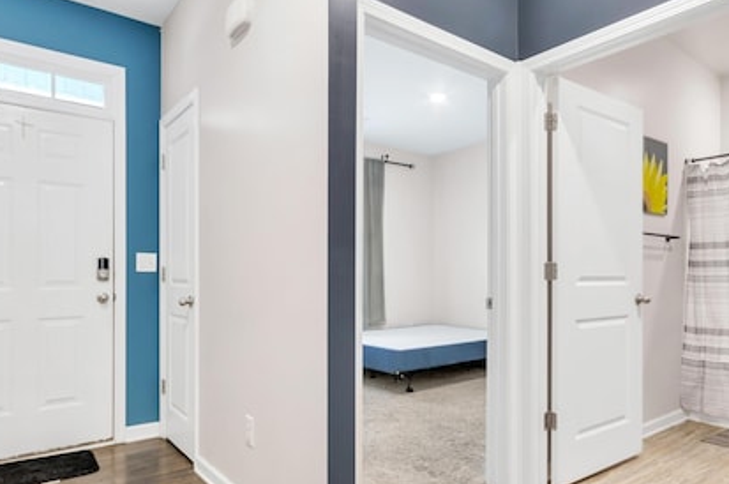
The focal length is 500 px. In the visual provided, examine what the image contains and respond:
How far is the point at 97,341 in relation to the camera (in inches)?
123

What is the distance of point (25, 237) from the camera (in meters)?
2.92

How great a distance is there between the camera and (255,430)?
84.7 inches

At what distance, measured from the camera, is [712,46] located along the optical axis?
3534 millimetres

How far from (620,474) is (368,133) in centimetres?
426

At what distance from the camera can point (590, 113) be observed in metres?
2.62

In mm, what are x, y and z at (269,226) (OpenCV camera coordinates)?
(-392, -58, 2090)

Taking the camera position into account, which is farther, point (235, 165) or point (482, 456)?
point (482, 456)

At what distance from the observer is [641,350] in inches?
114

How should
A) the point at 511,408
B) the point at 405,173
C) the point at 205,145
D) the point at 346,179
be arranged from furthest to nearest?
the point at 405,173, the point at 205,145, the point at 511,408, the point at 346,179

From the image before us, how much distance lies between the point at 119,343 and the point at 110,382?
0.81 feet

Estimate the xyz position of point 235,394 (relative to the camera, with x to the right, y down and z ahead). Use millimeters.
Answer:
(-602, 719, 2332)

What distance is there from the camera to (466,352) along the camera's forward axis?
497 centimetres

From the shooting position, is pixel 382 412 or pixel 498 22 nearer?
pixel 498 22

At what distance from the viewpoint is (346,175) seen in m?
1.78

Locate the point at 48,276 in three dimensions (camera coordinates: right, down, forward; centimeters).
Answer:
(-186, 21, 298)

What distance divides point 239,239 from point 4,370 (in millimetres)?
1689

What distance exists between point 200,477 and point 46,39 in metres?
2.66

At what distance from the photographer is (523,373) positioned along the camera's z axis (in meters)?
2.36

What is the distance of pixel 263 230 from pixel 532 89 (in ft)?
4.73

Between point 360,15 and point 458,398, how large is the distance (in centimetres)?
336

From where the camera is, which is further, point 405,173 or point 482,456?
point 405,173

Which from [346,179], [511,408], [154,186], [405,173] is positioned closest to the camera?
[346,179]
